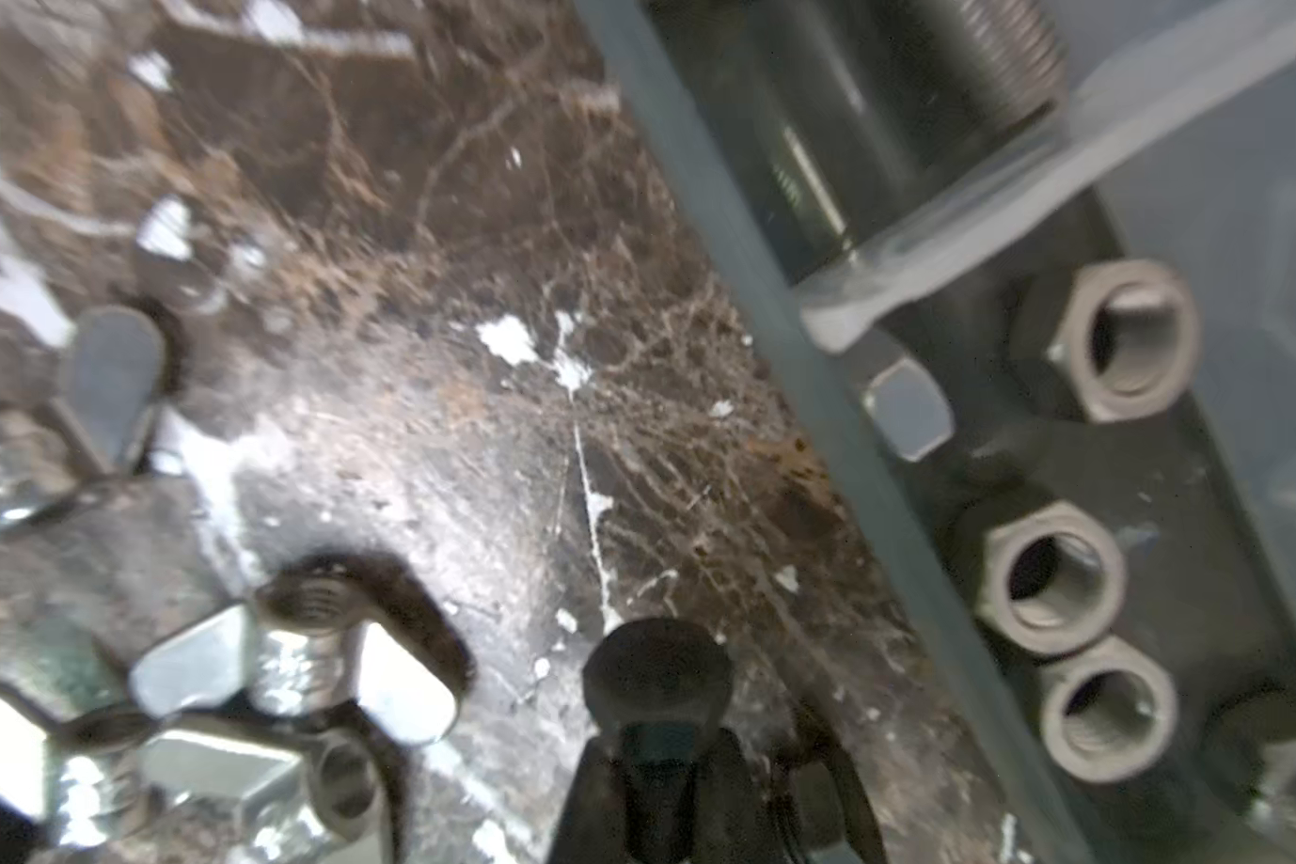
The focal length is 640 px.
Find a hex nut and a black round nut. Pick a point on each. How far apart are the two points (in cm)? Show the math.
Hex nut: pixel (1105, 343), depth ≈ 10.8 cm
Black round nut: pixel (835, 848), depth ≈ 10.6 cm
Gap in the image plane ≈ 9.2 cm
Depth gap = 10.8 - 10.6 = 0.2 cm
Straight-line distance = sqrt(gap in the image plane^2 + depth gap^2) = sqrt(9.2^2 + 0.2^2) = 9.2 cm
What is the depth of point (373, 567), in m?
0.122
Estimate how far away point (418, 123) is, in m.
0.111
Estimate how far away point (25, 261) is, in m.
0.115
